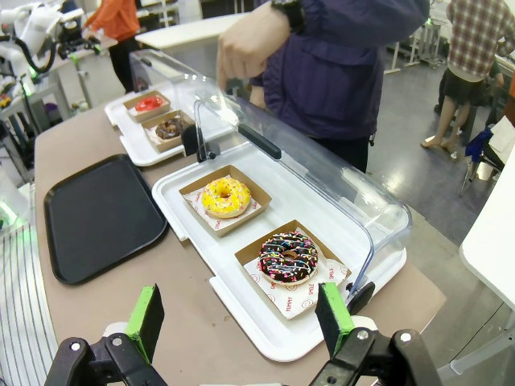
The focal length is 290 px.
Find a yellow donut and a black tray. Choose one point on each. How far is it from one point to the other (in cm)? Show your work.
Yellow donut: pixel (226, 196), depth ~ 57.8 cm
Black tray: pixel (102, 215), depth ~ 57.2 cm
Gap across the image ~ 28.0 cm
Depth gap = 57.8 - 57.2 = 0.6 cm
Total distance = sqrt(gap across the image**2 + depth gap**2) = sqrt(28.0**2 + 0.6**2) = 28.0 cm
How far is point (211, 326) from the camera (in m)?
0.41
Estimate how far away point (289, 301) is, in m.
0.42
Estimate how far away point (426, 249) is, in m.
1.39
